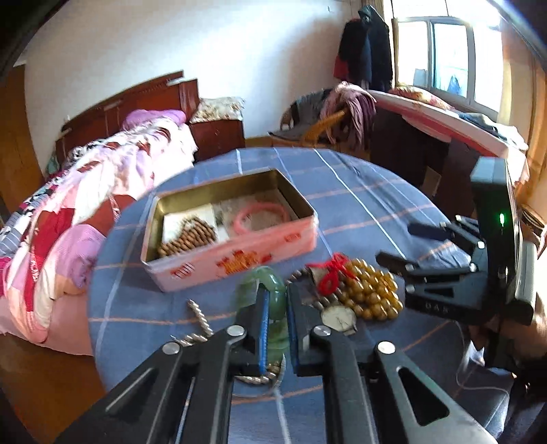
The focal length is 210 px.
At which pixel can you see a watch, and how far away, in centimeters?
(339, 317), 17.2 centimeters

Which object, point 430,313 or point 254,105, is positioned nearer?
point 430,313

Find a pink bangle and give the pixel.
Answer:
(261, 213)

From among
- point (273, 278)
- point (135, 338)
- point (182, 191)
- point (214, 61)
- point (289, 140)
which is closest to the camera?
point (273, 278)

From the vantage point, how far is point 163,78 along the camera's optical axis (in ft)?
4.84

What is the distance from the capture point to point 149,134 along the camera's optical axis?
101.0cm

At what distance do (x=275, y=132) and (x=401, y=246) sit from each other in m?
1.26

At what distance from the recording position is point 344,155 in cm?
44.5

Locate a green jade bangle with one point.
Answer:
[273,278]

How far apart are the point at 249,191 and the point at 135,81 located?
2.46 m

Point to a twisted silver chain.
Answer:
(200, 317)

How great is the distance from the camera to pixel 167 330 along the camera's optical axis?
17.1 cm

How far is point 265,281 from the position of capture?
113mm

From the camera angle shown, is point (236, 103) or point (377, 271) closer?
point (377, 271)

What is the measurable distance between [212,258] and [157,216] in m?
0.13

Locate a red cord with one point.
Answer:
(333, 269)

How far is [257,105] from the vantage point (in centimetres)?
205.8

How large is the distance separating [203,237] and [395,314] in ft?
0.77

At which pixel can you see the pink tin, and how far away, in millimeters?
(239, 257), 215 millimeters

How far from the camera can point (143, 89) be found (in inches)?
57.44

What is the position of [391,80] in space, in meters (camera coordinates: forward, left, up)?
(1.446, -1.171, 1.575)

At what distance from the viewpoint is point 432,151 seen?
46.58 inches

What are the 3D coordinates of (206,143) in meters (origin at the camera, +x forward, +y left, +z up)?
(1.878, 0.689, 0.914)
